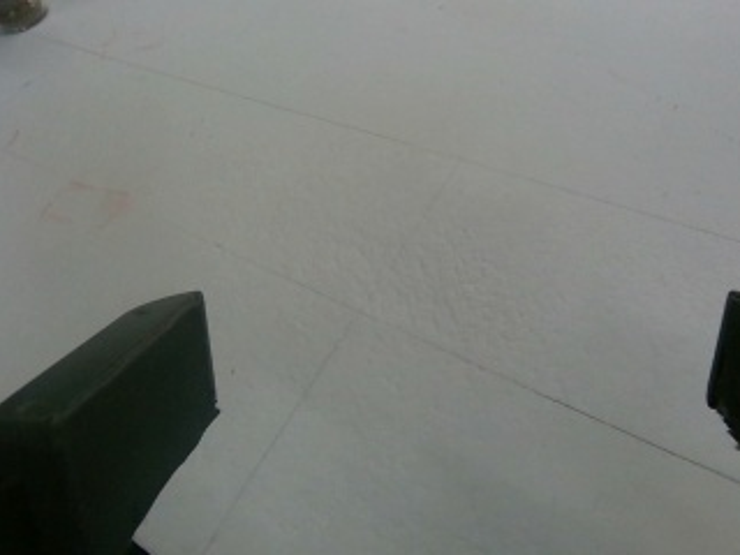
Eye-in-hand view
The point at x=560, y=151 — depth, in mm?
233 mm
How much distance separates the camera from the point at x=579, y=121, in mm?
241 mm
From the camera's point of view, which is nearer: the point at x=507, y=415 or the point at x=186, y=253?
the point at x=507, y=415
